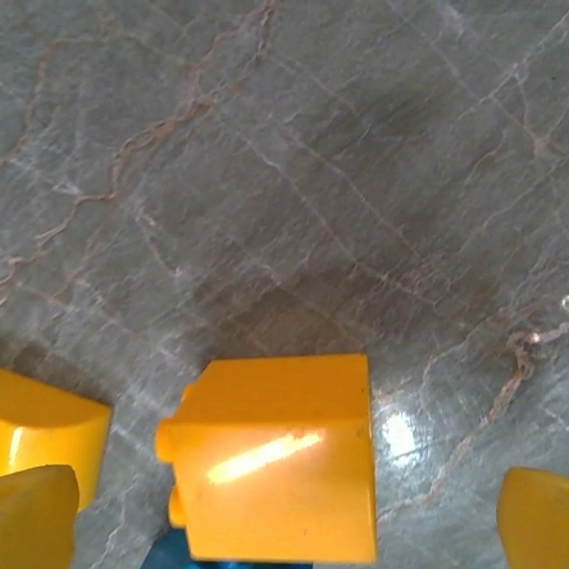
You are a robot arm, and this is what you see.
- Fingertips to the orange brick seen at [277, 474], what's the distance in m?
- 0.004 meters
